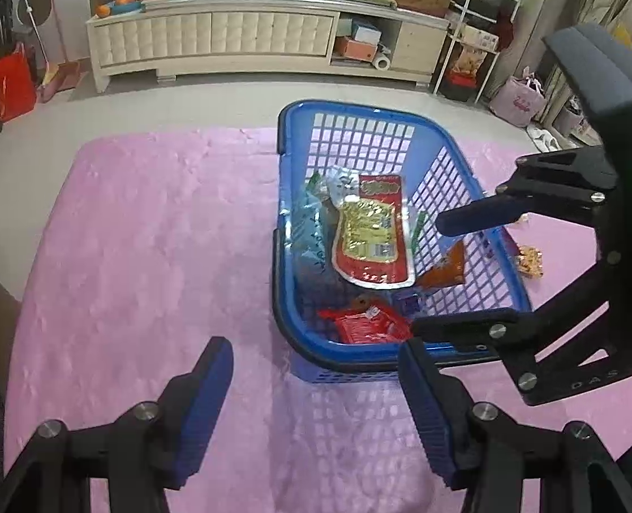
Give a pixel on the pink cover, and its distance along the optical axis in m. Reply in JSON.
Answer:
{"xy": [138, 269], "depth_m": 0.311}

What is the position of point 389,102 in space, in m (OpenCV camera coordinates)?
(0.339, -0.706, 1.464)

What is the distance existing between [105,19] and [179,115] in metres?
0.584

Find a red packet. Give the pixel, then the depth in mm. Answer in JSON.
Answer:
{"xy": [365, 324], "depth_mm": 271}

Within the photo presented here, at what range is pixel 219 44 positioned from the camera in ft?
4.101

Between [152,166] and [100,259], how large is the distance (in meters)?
0.148

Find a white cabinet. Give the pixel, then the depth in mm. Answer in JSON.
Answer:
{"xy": [252, 31], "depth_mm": 1238}

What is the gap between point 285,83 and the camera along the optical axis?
1.417m

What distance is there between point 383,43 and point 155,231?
5.244 feet

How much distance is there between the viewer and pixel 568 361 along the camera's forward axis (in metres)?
0.101

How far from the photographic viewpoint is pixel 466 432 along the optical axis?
0.246 feet

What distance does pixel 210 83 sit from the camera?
1.343 m

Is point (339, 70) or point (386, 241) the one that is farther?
point (339, 70)

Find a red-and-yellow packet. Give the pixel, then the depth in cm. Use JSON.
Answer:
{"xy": [372, 235], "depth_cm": 31.6}

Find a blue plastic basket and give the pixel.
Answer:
[302, 360]

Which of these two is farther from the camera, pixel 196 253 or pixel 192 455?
pixel 196 253

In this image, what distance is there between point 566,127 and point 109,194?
247.0cm

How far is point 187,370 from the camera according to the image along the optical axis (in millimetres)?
263

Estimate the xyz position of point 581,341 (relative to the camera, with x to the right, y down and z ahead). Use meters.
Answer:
(0.100, 0.033, 0.100)

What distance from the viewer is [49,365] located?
235 mm

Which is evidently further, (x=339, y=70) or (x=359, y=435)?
(x=339, y=70)

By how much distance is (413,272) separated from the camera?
0.293 m
